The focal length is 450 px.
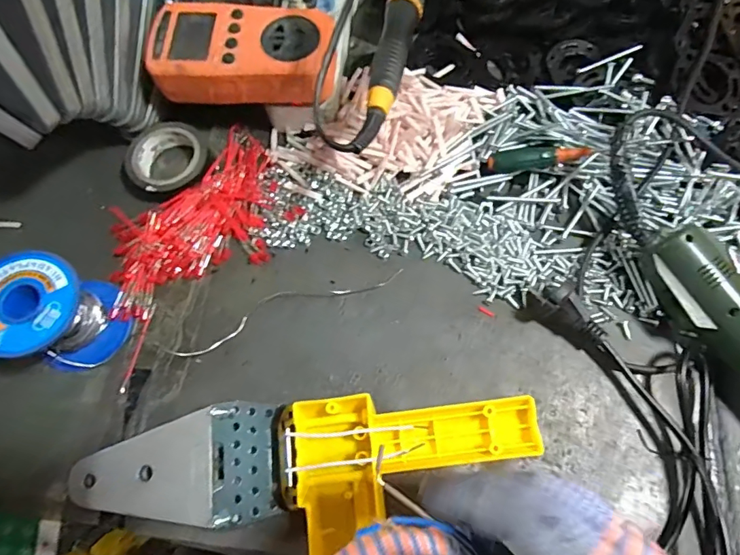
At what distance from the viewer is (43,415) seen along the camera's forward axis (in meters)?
0.313

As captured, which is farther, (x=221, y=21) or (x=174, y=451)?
(x=221, y=21)

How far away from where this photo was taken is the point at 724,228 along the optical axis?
0.326 meters

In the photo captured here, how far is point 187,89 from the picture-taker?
0.332 m

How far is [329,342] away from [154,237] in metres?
0.150

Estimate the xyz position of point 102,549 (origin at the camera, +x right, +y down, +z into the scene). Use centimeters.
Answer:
(-50.0, 51.1, 86.9)

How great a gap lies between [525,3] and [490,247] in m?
0.220

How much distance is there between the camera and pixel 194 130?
36.8 cm

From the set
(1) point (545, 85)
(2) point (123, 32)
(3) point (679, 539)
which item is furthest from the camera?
(1) point (545, 85)

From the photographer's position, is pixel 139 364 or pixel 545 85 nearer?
pixel 139 364

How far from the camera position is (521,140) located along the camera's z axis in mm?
356

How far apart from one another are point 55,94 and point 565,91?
0.368m

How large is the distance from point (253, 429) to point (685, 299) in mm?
288

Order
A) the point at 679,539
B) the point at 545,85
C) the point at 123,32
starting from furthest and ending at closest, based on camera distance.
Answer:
1. the point at 545,85
2. the point at 123,32
3. the point at 679,539

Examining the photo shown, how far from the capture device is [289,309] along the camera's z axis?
32.6 cm

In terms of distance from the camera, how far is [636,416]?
0.293 metres

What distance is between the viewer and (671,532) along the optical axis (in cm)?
26.5

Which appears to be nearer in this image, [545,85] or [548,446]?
[548,446]

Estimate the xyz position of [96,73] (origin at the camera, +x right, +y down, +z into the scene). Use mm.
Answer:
(-180, -135, 313)

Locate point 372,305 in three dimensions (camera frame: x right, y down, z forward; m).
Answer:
(0.003, 0.020, 0.325)

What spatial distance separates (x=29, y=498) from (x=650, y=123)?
50.1 cm

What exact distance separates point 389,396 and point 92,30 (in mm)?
303

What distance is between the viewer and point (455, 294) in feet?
1.067
